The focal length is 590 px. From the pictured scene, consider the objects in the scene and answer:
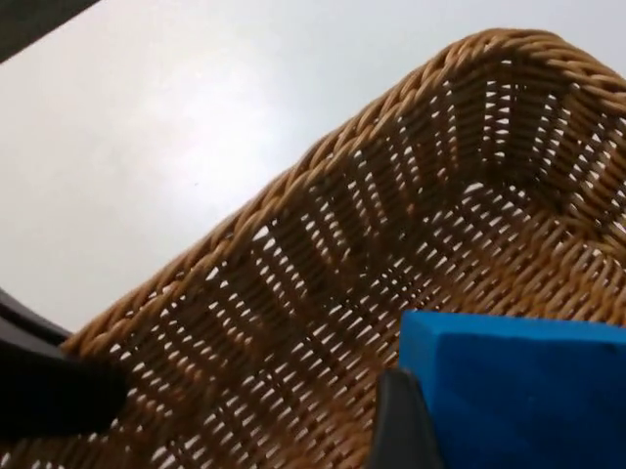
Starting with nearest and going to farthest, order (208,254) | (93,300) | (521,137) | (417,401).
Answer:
(417,401) → (208,254) → (521,137) → (93,300)

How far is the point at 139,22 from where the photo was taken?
0.557 metres

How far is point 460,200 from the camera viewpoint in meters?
0.366

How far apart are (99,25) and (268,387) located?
1.353 feet

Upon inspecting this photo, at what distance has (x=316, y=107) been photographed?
0.481 metres

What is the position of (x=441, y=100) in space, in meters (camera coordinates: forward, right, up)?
(0.296, 0.064, 0.075)

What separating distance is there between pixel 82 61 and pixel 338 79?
0.778 feet

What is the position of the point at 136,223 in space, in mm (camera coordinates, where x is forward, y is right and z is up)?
(453, -133, 22)

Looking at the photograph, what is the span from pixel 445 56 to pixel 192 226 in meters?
0.233

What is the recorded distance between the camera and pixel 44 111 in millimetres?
521

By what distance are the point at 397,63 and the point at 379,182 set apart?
22.5 cm

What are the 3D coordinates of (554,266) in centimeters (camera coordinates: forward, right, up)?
(33.9, 13.7, -0.8)

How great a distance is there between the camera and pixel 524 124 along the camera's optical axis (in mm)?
323

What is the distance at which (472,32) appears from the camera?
49.5cm

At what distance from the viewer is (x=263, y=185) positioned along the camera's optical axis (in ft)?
1.487

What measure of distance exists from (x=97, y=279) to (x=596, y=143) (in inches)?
13.18

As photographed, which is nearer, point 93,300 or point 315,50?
point 93,300

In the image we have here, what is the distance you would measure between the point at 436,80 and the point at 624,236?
0.452 ft

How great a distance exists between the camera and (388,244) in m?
0.351

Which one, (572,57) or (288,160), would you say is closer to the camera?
(572,57)

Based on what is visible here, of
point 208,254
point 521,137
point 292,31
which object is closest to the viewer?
point 208,254

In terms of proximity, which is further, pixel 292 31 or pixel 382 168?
pixel 292 31

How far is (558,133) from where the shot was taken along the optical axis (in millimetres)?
314
